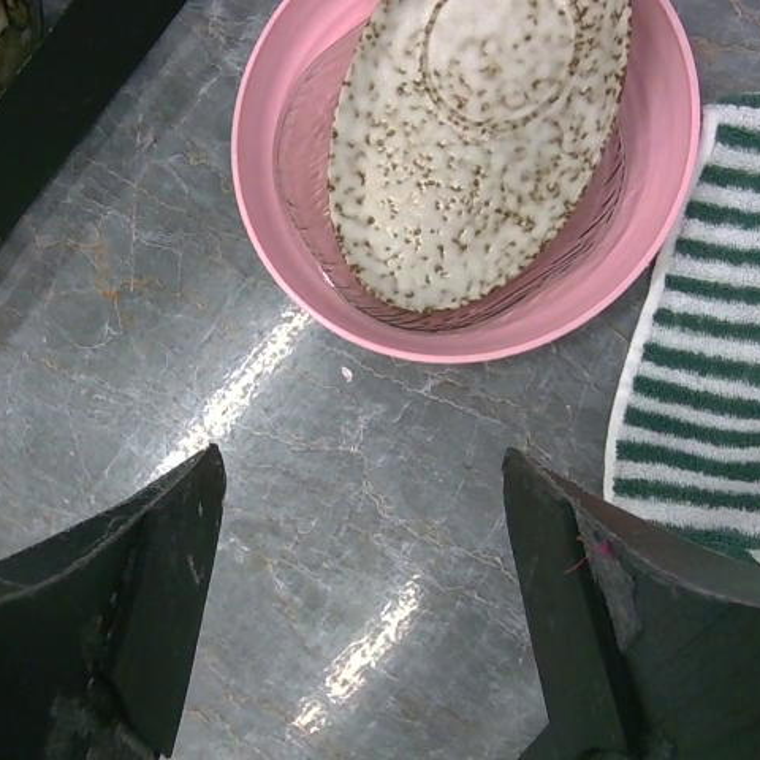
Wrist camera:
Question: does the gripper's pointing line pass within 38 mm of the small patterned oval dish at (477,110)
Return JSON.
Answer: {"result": false}

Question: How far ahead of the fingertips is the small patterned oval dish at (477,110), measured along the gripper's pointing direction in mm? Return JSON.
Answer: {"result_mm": 178}

